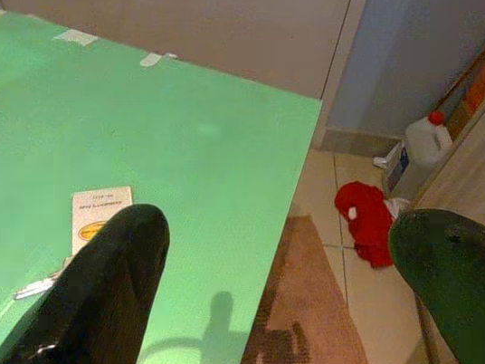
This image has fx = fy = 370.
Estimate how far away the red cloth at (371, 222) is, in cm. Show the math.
Real size ≈ 11.5 cm
Edges: (350, 232), (390, 214)
Size in pixels = sqrt((390 - 350)^2 + (232 - 214)^2) = 44 px
Distance from the camera = focal length * real size / size in pixels = 370 * 11.5 / 44 = 96.7 cm
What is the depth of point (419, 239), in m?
0.089
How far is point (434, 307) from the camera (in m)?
0.086
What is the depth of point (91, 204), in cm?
32.5
